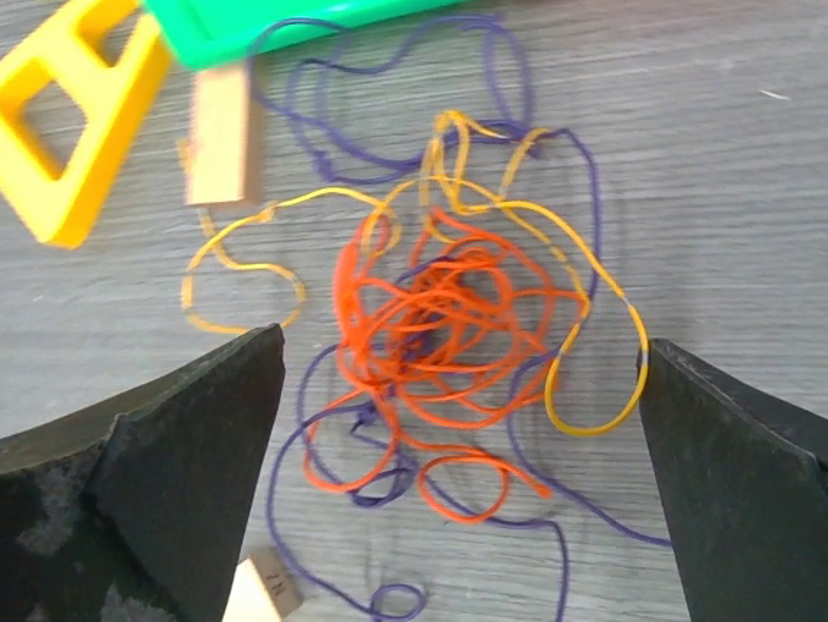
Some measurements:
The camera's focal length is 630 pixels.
lateral correction for the small block at (218, 132): left
the small block at (218, 132) distance from viewpoint: 9.8 inches
